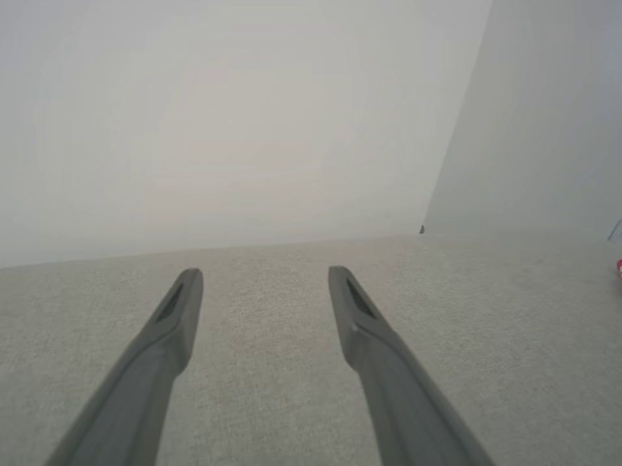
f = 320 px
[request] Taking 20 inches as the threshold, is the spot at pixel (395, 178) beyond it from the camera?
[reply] Yep.
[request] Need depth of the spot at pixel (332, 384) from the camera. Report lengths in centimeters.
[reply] About 22.3 centimeters.
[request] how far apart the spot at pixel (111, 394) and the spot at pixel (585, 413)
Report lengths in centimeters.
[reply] About 31.3 centimeters.
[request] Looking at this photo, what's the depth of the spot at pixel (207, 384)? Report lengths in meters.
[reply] About 0.208 meters.
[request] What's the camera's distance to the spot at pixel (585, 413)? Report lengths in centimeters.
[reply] About 23.4 centimeters.
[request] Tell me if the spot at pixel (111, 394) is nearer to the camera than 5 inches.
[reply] Yep.
